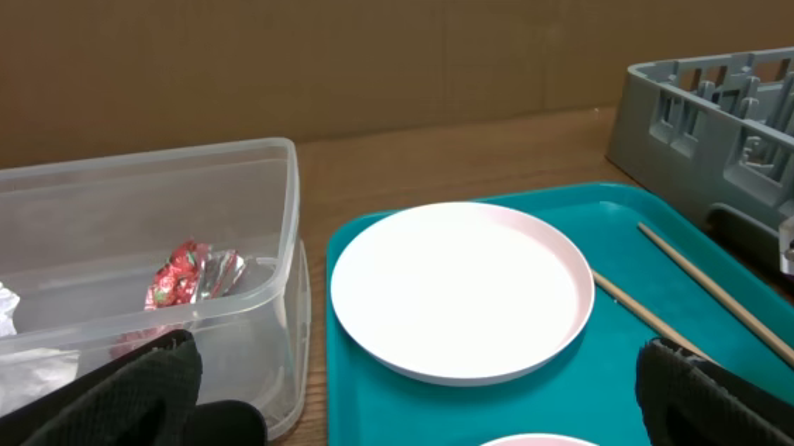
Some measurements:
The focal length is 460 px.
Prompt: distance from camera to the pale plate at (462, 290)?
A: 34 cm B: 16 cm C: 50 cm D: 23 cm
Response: A

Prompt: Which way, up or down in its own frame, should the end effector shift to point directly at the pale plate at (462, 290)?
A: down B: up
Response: A

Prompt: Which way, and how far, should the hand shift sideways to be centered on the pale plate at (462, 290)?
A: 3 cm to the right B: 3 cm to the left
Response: A

